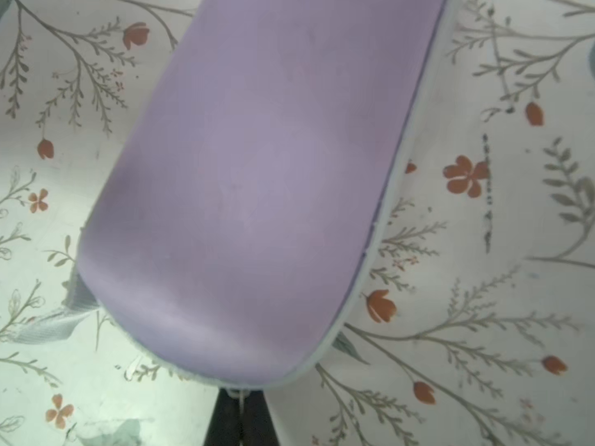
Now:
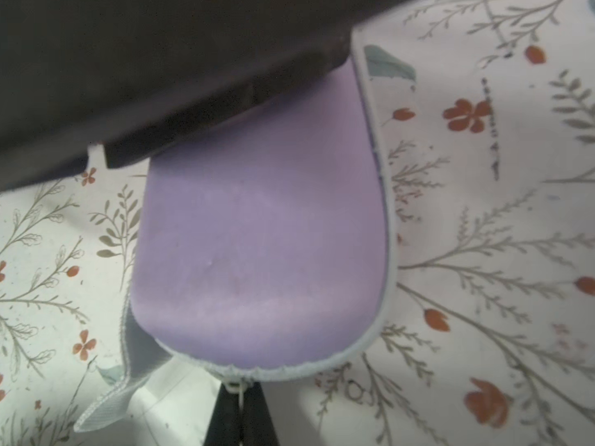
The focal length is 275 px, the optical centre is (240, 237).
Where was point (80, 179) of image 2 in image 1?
[28, 203]
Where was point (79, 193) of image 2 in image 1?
[29, 222]
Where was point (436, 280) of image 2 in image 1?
[426, 353]
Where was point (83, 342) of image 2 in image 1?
[57, 408]
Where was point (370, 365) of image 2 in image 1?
[363, 435]
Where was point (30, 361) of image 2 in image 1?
out of view
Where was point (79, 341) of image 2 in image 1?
[53, 407]
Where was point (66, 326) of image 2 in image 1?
[33, 390]
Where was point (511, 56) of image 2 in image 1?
[512, 112]
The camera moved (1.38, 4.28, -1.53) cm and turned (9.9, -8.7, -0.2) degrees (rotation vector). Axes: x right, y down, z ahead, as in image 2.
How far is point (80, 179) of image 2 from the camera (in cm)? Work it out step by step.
Match in image 1: (28, 203)
Lens distortion: small
With the camera's turn undone = (28, 203) rotated by (-9.9, 8.7, 0.2) degrees = (89, 251)
Disparity in y = 251 − 179 = 72 px
Pixels from centre = 251 − 237 = 14 px
Depth = (focal length × move down − pixels from centre × move ahead) / disparity = (275 × 4.28 − 14 × (-1.53)) / 72 = (1177 − (-21.42)) / 72 = 1198.42 / 72 = 16.6 cm
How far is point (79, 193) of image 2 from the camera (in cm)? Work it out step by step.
Match in image 1: (29, 222)
Lens distortion: small
With the camera's turn undone = (29, 222) rotated by (-9.9, 8.7, 0.2) degrees = (88, 268)
Disparity in y = 268 − 193 = 75 px
Pixels from centre = 268 − 237 = 31 px
Depth = (focal length × move down − pixels from centre × move ahead) / disparity = (275 × 4.28 − 31 × (-1.53)) / 75 = (1177 − (-47.43)) / 75 = 1224.43 / 75 = 16.3 cm
